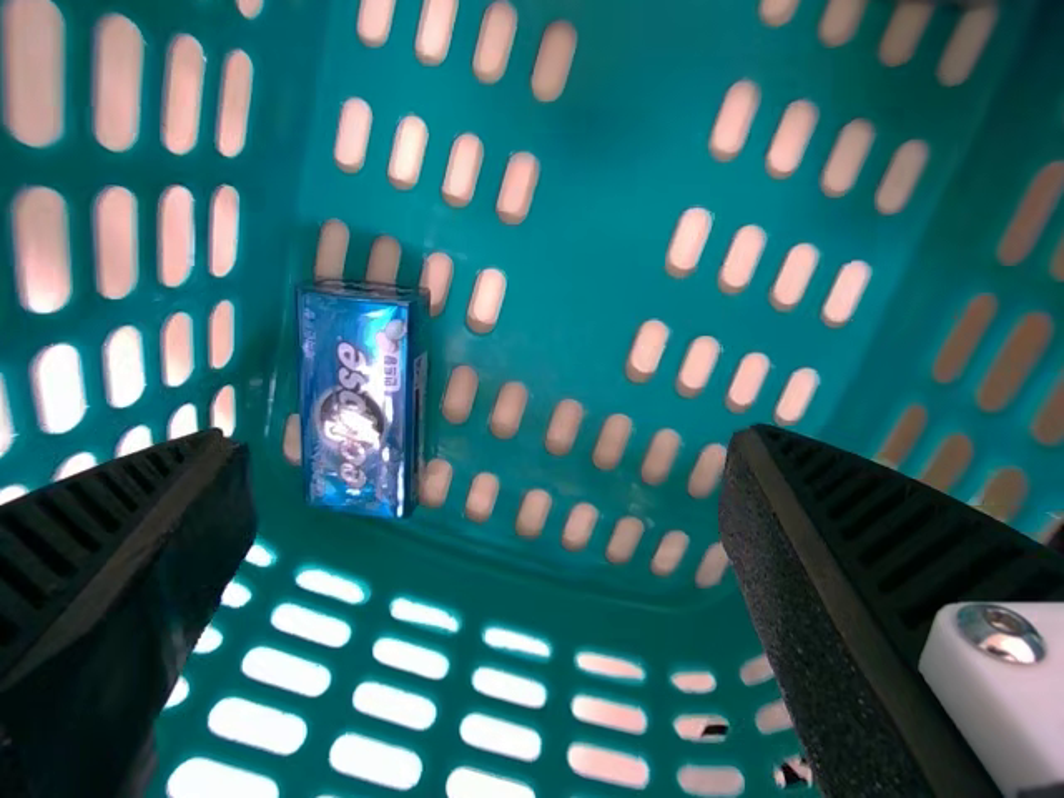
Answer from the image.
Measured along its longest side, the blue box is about 78 mm.
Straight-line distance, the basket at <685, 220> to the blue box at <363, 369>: 111 mm.
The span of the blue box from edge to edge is 39 mm.
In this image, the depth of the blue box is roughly 204 mm.
